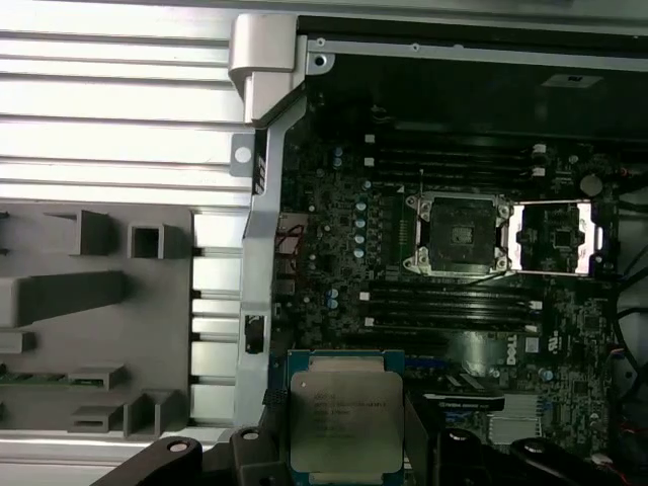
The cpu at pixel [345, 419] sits 151 millimetres from the camera.
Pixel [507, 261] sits 354 millimetres from the camera.
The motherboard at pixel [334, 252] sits 357 millimetres from the camera.
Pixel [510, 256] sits 348 millimetres from the camera.
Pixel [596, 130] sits 336 millimetres from the camera.
